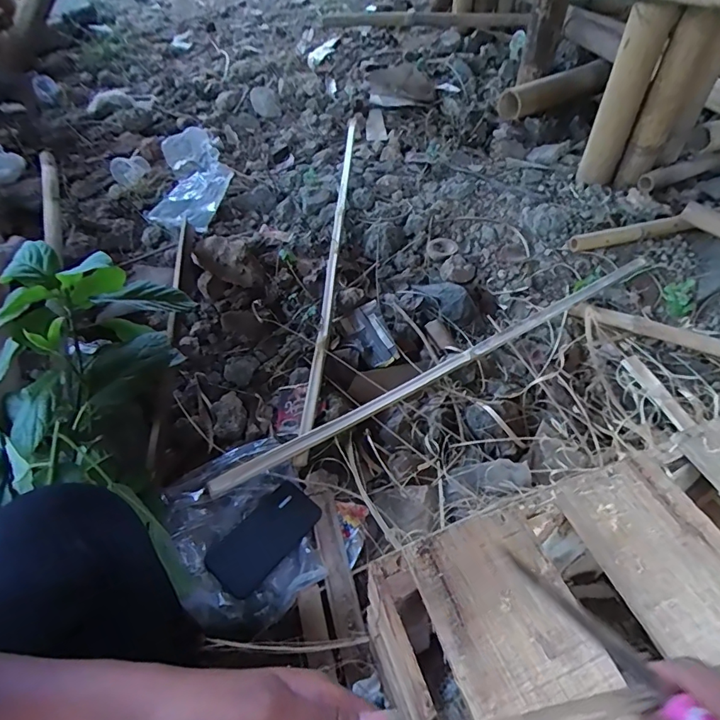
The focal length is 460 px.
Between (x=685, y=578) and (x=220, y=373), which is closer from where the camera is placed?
(x=685, y=578)

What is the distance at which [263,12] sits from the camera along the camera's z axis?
6.410 feet

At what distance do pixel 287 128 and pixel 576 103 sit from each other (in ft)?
2.796

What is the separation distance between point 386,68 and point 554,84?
0.552 m

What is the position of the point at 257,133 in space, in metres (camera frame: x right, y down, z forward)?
(-0.293, -0.649, 1.313)

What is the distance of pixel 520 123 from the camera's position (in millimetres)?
1286

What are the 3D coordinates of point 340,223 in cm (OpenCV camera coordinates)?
(-4.5, -31.3, 104.9)

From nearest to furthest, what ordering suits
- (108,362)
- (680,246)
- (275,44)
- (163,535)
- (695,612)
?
(695,612) < (163,535) < (108,362) < (680,246) < (275,44)

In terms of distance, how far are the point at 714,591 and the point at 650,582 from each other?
3.9 centimetres

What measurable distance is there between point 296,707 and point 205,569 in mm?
420

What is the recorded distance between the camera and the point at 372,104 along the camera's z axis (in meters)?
1.378

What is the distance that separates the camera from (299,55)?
1.664m

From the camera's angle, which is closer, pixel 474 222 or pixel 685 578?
pixel 685 578

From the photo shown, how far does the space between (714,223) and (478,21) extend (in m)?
1.139

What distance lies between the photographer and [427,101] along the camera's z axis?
4.421ft

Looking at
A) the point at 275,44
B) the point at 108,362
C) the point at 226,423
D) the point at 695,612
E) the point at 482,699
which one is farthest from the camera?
the point at 275,44

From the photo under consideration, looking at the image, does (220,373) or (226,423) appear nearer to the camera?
(226,423)

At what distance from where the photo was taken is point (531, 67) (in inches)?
54.97

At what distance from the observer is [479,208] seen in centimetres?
110.4

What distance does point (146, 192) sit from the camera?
1127 mm

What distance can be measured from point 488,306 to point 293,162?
65.6 centimetres

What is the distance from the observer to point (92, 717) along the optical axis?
0.251 meters

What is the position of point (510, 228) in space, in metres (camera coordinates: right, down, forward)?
(0.348, -0.306, 1.064)
